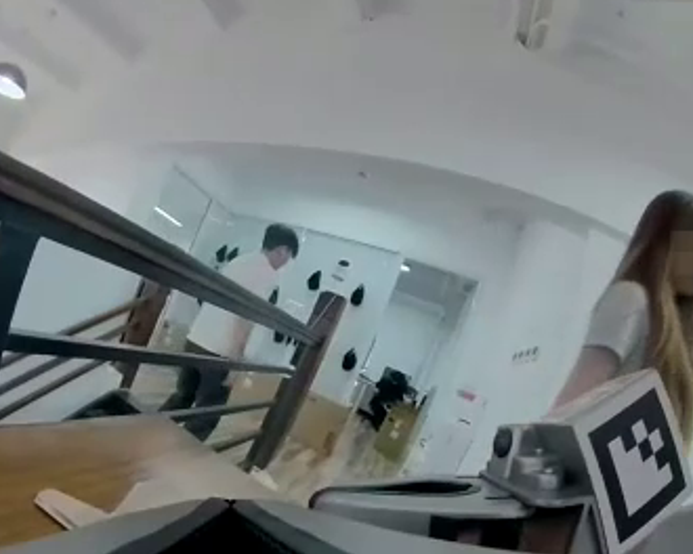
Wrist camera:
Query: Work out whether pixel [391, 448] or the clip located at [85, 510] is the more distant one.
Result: pixel [391, 448]
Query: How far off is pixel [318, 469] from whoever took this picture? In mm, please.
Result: 2541 mm
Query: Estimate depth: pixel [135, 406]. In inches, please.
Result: 75.1 in
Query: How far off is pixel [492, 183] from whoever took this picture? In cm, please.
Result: 196.5 cm
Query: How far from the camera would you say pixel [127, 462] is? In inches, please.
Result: 10.4 in
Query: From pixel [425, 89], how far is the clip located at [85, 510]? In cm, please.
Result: 270.4 cm
